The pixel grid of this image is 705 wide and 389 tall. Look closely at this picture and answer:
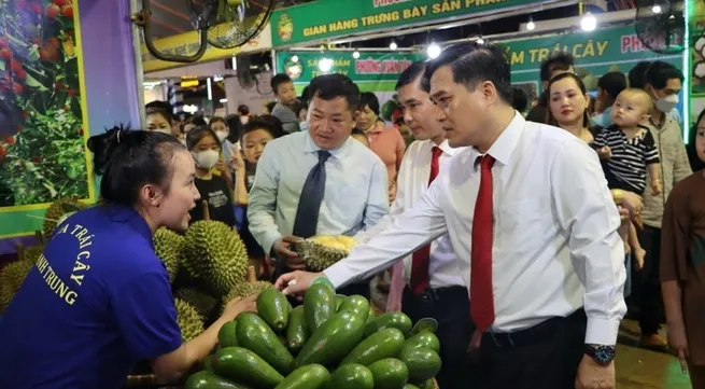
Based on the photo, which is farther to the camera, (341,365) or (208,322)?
(208,322)

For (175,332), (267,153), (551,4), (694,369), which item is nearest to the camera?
(175,332)

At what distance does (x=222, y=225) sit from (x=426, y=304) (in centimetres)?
94

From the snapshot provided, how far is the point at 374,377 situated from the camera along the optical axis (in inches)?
54.7

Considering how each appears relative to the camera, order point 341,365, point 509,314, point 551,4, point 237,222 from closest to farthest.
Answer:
point 341,365 < point 509,314 < point 237,222 < point 551,4

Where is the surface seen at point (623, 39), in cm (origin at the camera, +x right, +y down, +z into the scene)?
(308, -176, 776)

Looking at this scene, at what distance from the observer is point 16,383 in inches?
68.3

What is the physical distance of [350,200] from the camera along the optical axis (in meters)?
3.15

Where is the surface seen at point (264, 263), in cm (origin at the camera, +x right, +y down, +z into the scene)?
(-53, 41, 411)

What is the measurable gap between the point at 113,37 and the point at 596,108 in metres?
4.33

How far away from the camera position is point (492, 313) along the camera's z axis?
210 cm

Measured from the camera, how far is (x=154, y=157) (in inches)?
70.7

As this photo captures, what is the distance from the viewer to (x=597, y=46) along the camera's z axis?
8.07m

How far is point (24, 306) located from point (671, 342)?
2.36m

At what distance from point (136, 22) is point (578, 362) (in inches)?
82.7

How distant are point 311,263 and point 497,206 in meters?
0.69

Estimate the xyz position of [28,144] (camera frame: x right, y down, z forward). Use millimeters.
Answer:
(-1338, -204, 2822)

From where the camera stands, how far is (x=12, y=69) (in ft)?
9.06

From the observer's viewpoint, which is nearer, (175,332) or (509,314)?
(175,332)

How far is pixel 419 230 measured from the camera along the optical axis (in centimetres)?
238

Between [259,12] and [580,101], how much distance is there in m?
1.82

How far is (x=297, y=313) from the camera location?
1636mm

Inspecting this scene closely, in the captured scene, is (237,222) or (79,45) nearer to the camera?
(79,45)
